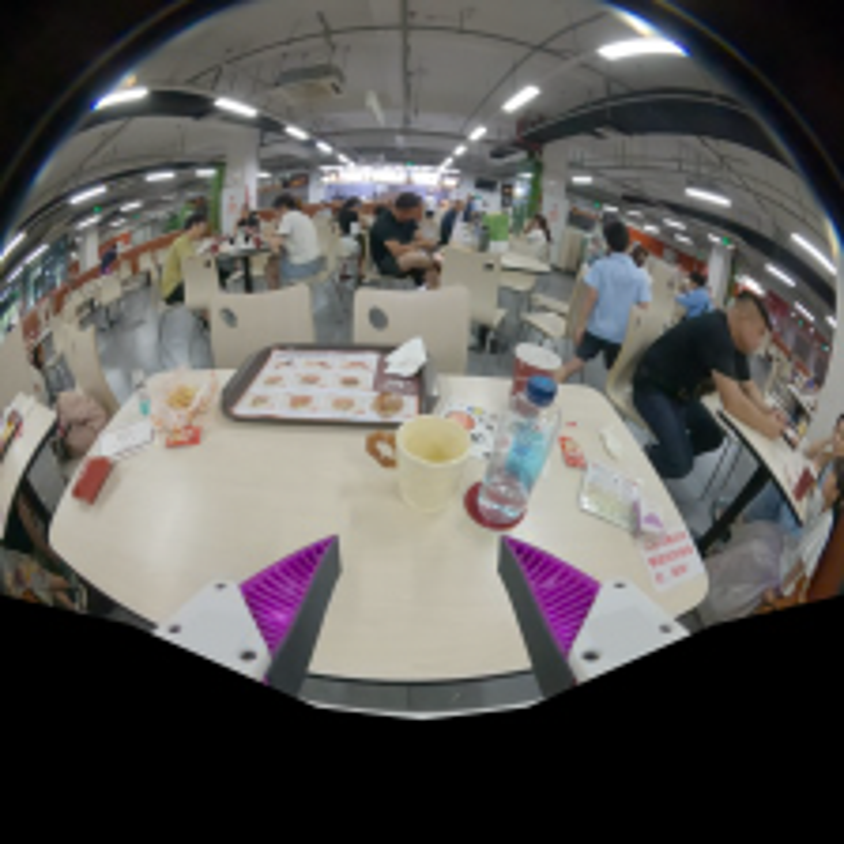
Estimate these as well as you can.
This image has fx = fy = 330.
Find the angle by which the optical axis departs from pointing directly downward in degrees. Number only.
51
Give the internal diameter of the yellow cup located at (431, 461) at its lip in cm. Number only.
8.1
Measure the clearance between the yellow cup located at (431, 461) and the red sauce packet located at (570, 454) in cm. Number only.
21.4
